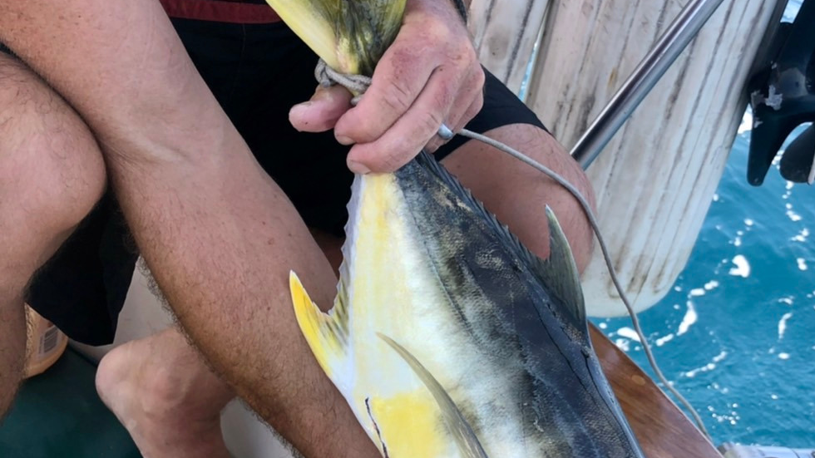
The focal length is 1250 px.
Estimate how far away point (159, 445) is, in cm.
95.5
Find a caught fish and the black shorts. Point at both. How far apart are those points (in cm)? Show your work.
Caught fish: pixel (499, 422), depth ≈ 68.9 cm
Black shorts: pixel (268, 134), depth ≈ 94.3 cm
Gap across the image ≈ 25.1 cm
Depth gap = 94.3 - 68.9 = 25.4 cm
Straight-line distance = √(gap across the image² + depth gap²) = √(25.1² + 25.4²) = 35.7 cm
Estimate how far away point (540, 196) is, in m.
0.889
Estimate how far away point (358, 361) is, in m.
0.735
